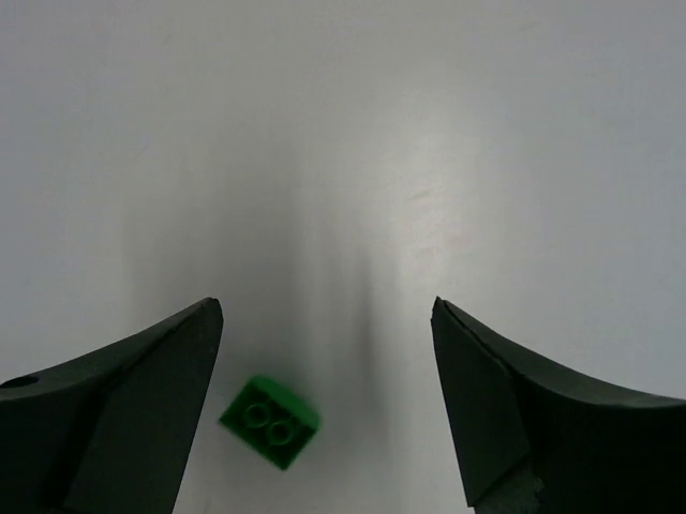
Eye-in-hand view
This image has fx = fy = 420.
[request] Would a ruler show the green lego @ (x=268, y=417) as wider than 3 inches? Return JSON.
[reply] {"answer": false}
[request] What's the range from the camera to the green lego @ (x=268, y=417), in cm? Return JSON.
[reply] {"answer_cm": 23.2}
